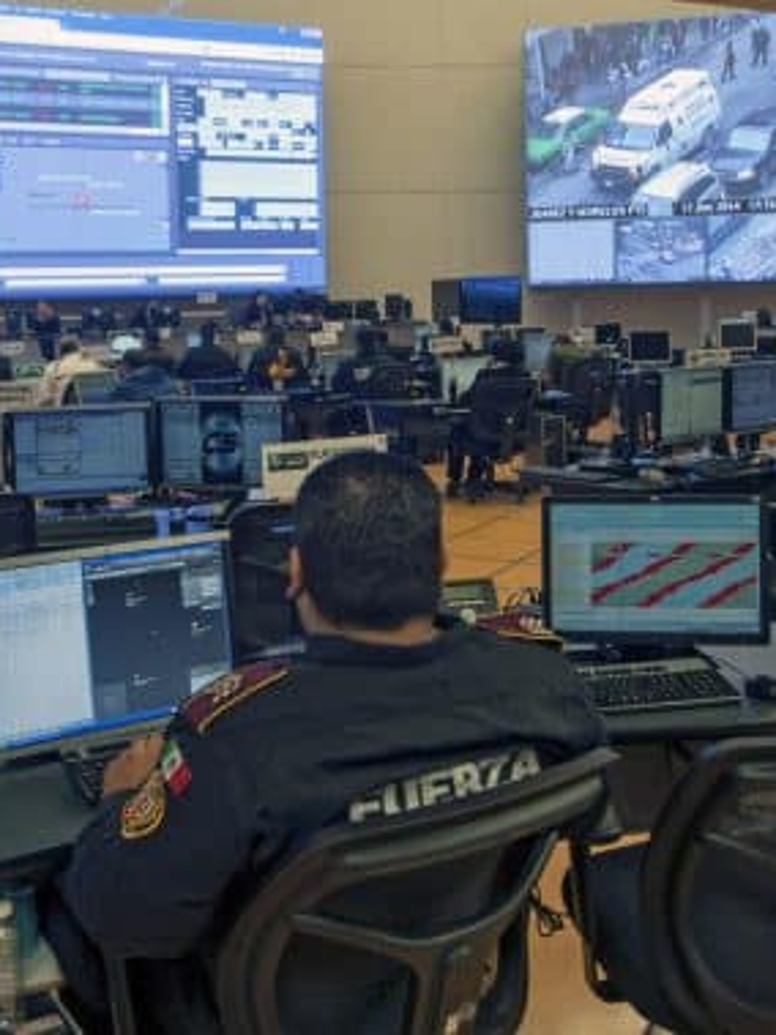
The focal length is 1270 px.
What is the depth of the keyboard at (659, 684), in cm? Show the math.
Endpoints: (587, 690), (730, 679)
Physical size ≈ 28.7 cm
Size in pixels = √((730 - 587)² + (690 - 679)²) = 143 px
Depth = focal length · physical size / size in pixels = 1270 · 28.7 / 143 = 254.9 cm
